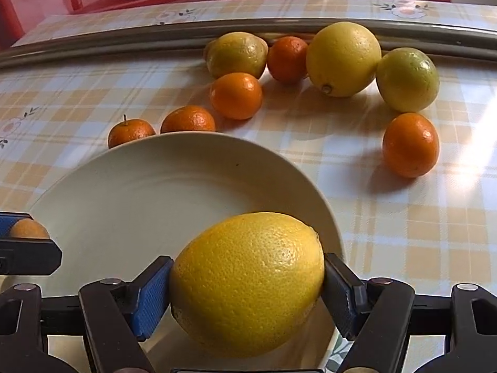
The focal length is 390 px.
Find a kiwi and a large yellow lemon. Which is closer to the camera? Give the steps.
Kiwi: pixel (29, 229), depth ≈ 18.4 cm
Large yellow lemon: pixel (248, 282), depth ≈ 11.2 cm
Compare the depths: 11.2 < 18.4
Closer: large yellow lemon
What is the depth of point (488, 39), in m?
0.281
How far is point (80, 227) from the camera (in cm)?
23.4
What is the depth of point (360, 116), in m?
0.275
